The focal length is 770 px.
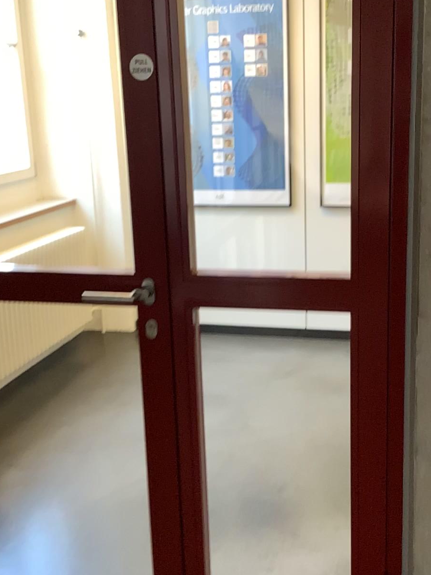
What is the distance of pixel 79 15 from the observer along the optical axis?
182 inches

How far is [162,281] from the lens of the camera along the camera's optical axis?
6.41ft

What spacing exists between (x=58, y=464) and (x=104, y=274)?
152 centimetres

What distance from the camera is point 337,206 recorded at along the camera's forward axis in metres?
4.51

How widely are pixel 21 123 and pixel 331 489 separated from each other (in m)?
3.01

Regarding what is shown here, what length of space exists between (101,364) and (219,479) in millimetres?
1557

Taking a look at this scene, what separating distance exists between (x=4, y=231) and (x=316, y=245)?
179cm

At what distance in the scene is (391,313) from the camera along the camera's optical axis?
181 cm

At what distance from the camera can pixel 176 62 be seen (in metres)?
1.84

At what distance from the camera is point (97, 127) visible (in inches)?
187

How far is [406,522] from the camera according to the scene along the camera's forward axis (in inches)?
75.6

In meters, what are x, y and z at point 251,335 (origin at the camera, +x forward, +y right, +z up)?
(4.88, 0.23, -0.30)

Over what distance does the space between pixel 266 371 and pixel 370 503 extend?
2.33 meters

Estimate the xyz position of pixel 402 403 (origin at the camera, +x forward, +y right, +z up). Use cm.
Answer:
(186, 46, -28)

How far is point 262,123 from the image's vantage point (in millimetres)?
4480

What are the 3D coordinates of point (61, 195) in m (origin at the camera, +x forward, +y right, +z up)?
(4.92, -0.98, 0.59)

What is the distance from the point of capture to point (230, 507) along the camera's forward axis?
2904mm
